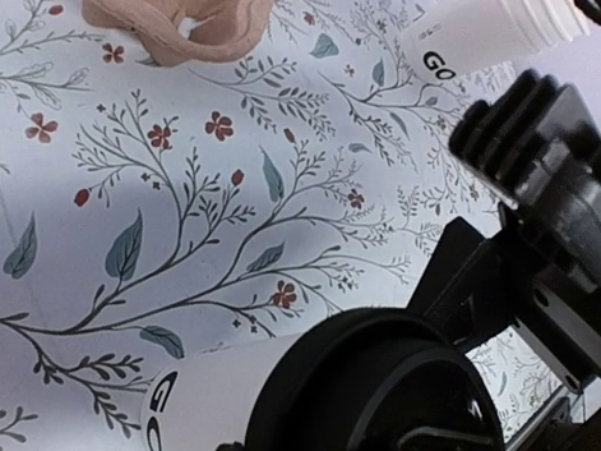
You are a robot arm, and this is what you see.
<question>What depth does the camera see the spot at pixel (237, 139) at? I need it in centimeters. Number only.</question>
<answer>23.1</answer>
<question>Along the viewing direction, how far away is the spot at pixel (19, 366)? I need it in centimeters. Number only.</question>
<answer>13.8</answer>
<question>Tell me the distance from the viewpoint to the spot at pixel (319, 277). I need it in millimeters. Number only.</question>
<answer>248</answer>
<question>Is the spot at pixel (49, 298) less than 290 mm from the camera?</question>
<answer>yes</answer>
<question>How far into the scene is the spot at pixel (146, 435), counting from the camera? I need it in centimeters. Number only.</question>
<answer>16.1</answer>
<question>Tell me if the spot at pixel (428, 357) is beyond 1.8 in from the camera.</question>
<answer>yes</answer>
